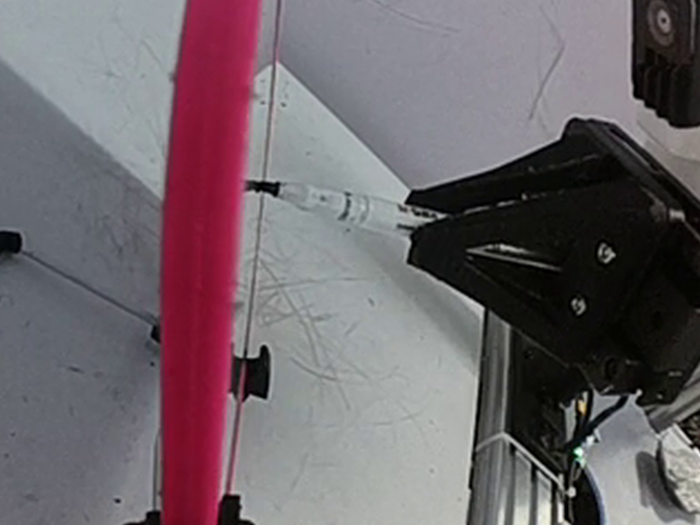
[request] Give the depth of the point at [452, 403] relative to the camera.
[reply] roughly 60.5 cm
[request] Is the point at [70, 426] or is the point at [354, 374] the farther one from the camera?
[reply] the point at [354, 374]
[request] Please determine how far apart the point at [512, 517] and the point at [70, 426] are.
[reply] roughly 35.2 cm
[request] Looking at this photo, is the point at [152, 352] or the point at [121, 486] farther from where the picture was taken?
[reply] the point at [152, 352]
